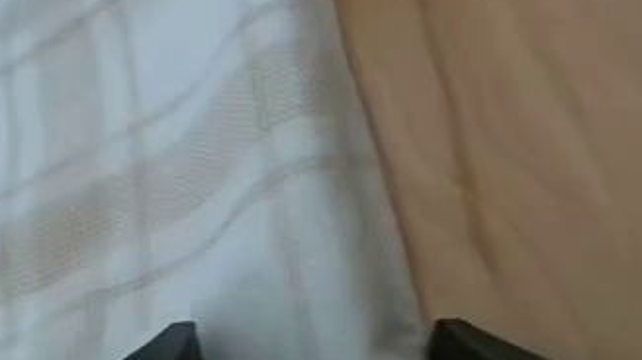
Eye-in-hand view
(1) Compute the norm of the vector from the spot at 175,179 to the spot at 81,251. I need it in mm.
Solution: 28 millimetres
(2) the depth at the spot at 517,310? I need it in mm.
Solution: 110 millimetres
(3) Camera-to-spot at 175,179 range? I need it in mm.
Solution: 137 millimetres
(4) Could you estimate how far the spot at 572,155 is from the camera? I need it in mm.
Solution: 120 millimetres
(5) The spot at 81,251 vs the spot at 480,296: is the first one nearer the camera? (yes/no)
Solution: no
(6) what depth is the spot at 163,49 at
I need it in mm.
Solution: 153 millimetres
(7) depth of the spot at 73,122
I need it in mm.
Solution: 155 millimetres
